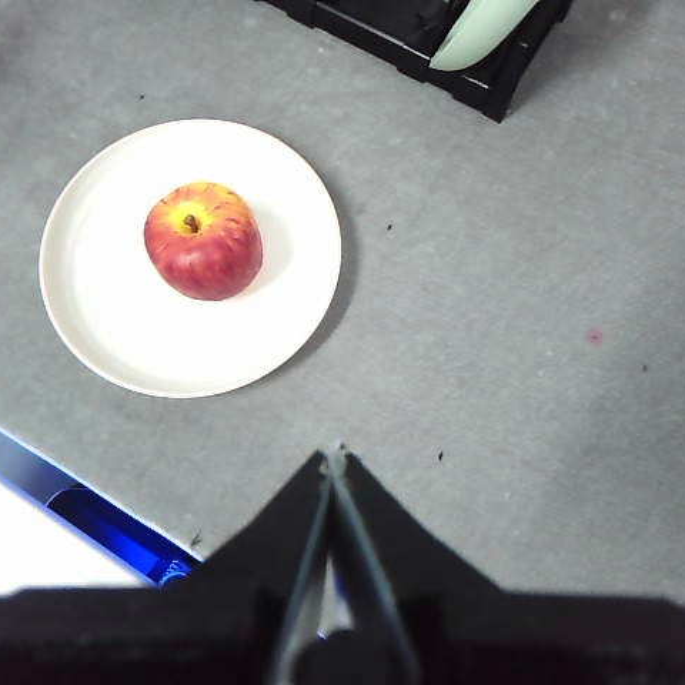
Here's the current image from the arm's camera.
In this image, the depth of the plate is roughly 43.5 cm.
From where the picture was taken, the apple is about 38.7 cm away.
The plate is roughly 20.1 cm across.
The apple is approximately 6.7 cm in width.
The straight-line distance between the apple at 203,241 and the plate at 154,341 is 8.8 cm.
